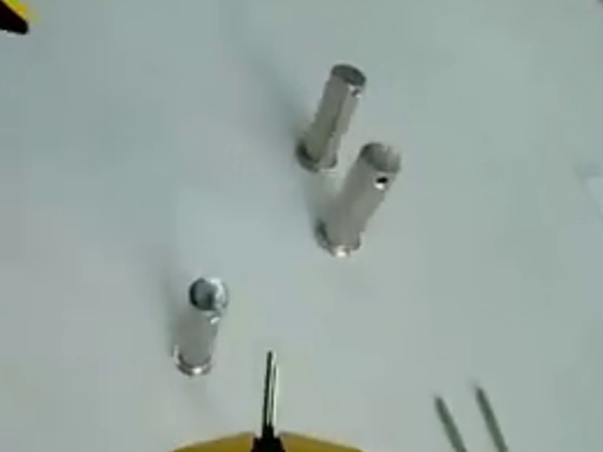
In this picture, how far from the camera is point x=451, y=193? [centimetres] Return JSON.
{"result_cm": 31.4}
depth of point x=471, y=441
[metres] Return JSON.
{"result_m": 0.218}
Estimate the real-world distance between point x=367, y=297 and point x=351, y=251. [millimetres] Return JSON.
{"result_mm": 28}
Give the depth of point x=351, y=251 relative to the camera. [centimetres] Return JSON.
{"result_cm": 26.4}
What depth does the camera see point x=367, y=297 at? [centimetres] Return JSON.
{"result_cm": 25.0}
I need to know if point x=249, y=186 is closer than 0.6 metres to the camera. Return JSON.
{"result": true}
